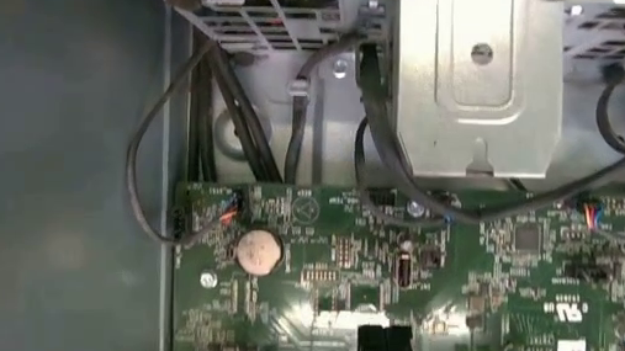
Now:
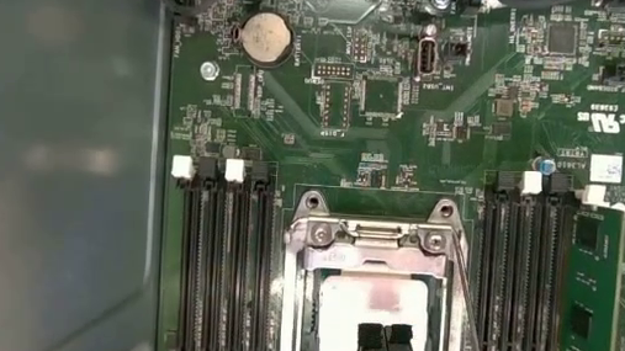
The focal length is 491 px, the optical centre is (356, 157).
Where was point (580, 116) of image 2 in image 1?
[546, 307]
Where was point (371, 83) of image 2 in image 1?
[355, 285]
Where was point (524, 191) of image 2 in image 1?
out of view
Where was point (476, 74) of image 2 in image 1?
[450, 274]
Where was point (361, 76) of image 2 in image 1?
[346, 280]
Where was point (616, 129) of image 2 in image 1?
[579, 318]
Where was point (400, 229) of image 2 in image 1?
out of view
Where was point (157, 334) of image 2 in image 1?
out of view
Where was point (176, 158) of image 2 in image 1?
out of view
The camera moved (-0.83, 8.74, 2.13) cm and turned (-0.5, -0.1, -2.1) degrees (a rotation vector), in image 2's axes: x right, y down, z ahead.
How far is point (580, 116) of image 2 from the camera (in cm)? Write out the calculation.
In image 1: (546, 307)
Lens distortion: small
Without the rotation = (546, 307) rotated by (0.5, 0.1, 2.1) degrees = (541, 309)
Disparity in y = 309 - 116 = 193 px
Pixels from centre = 309 - 157 = 152 px
Depth = (focal length * move down - pixels from centre * move ahead) / disparity = (491 * 8.74 - 152 * 2.13) / 193 = (4291.34 - 323.76) / 193 = 3967.58 / 193 = 20.6 cm
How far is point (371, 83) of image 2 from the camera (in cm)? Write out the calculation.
In image 1: (355, 285)
Lens distortion: small
Without the rotation = (355, 285) rotated by (0.5, 0.1, 2.1) degrees = (351, 280)
Disparity in y = 280 - 83 = 197 px
Pixels from centre = 280 - 157 = 123 px
Depth = (focal length * move down - pixels from centre * move ahead) / disparity = (491 * 8.74 - 123 * 2.13) / 197 = (4291.34 - 261.99) / 197 = 4029.35 / 197 = 20.5 cm
